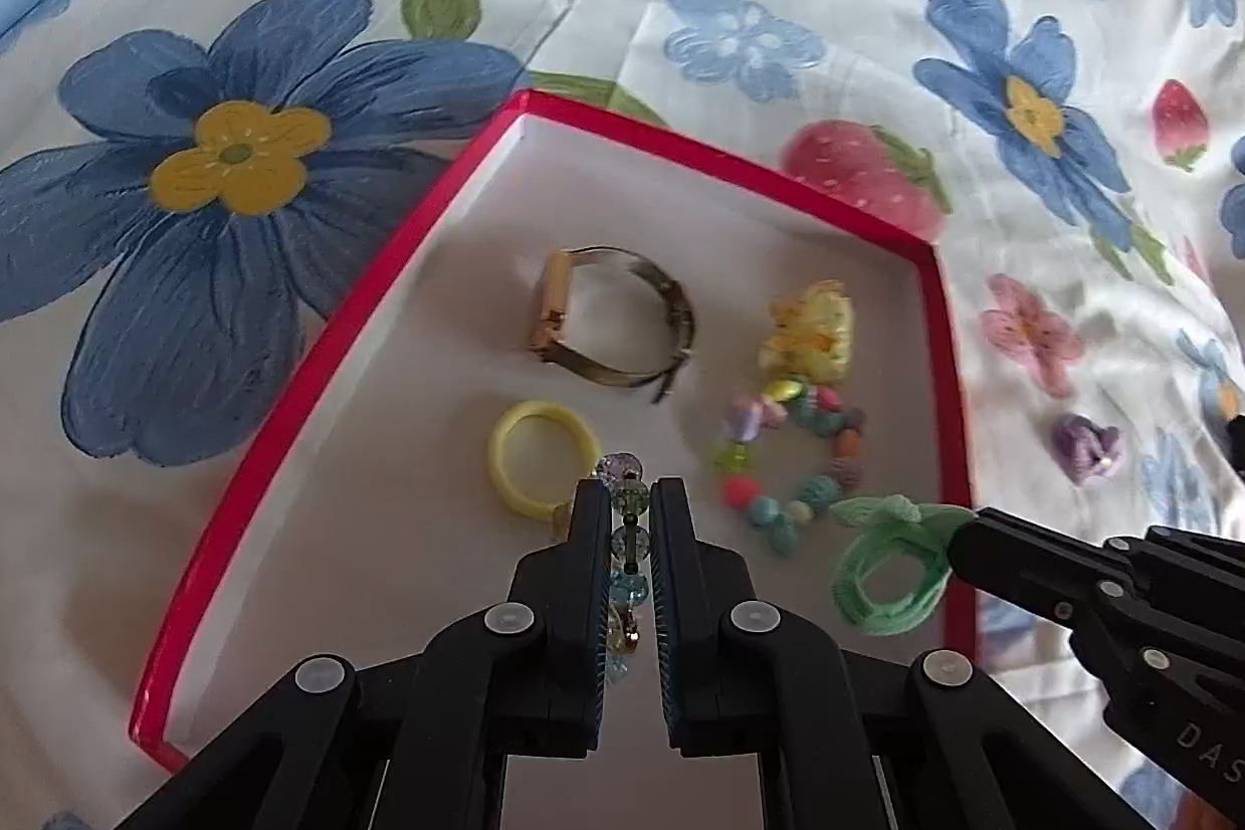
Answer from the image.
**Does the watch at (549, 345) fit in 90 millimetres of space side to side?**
yes

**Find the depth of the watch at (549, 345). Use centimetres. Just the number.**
20.1

